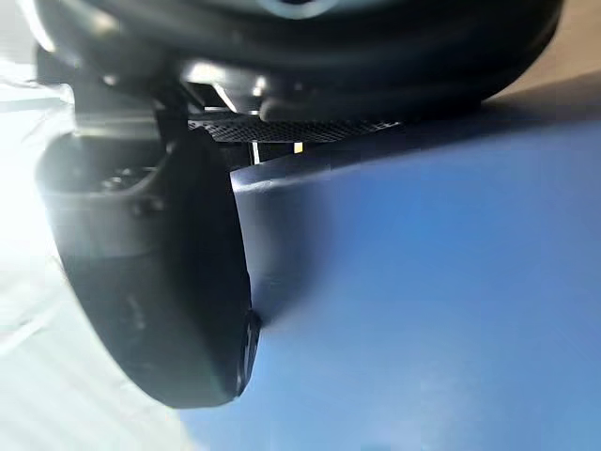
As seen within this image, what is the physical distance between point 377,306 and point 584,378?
0.223 feet

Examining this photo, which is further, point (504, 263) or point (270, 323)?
point (270, 323)

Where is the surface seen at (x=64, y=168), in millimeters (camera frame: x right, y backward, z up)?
(-37, -44, 9)

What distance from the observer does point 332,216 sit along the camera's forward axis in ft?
0.226

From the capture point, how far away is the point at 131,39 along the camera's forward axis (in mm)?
41

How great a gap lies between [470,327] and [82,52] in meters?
0.099

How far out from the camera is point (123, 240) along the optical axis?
45 mm

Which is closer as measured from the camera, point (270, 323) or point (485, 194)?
point (485, 194)

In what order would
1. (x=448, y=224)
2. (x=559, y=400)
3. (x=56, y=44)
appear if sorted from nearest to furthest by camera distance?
(x=56, y=44) → (x=448, y=224) → (x=559, y=400)

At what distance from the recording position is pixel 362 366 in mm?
101

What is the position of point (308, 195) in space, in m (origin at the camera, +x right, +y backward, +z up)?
(0.001, -0.068, 0.008)

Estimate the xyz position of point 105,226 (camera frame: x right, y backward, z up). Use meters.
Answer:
(-0.031, -0.044, 0.000)

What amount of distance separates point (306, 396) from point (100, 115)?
117mm

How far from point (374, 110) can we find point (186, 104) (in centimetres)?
4.0

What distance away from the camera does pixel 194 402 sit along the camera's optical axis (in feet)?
0.227

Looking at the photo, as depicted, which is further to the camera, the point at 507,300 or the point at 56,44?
the point at 507,300

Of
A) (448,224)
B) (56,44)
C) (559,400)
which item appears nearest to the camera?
(56,44)

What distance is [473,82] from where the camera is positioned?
63 millimetres

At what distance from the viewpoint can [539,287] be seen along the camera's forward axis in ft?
0.213

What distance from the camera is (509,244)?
0.062 metres

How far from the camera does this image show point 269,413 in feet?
0.416

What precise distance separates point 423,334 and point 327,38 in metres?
0.075
